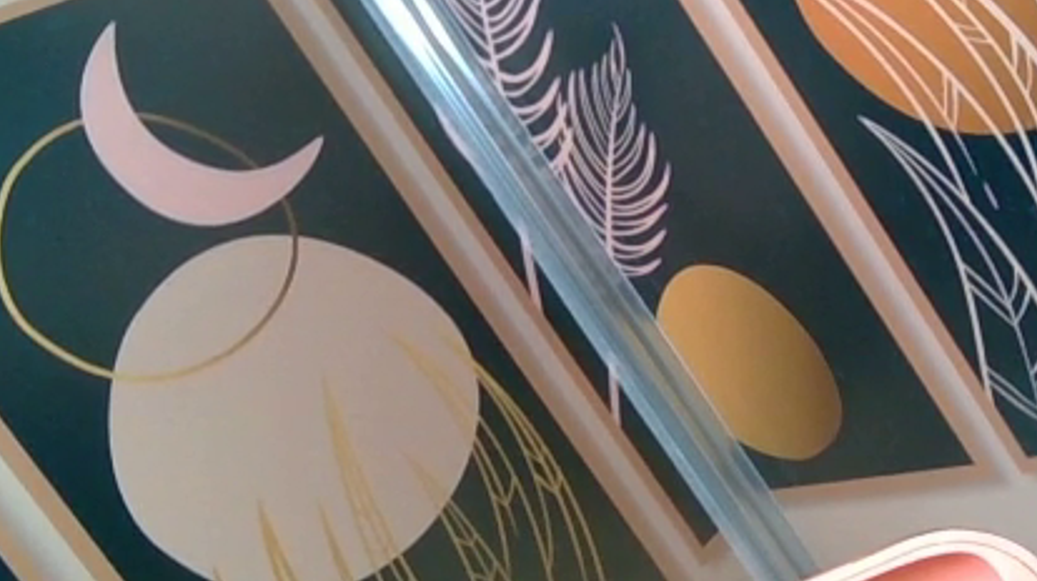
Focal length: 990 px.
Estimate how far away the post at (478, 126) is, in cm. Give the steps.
Physical span ≈ 5.1 cm
Endpoints: (457, 141), (509, 106)
Span in the image = √((509 - 457)² + (141 - 106)²) = 63 px
Distance from the camera = focal length · physical span / span in the image = 990 · 5.1 / 63 = 80.1 cm
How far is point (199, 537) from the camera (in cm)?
64.1
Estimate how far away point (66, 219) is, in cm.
64.2
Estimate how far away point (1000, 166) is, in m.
0.538
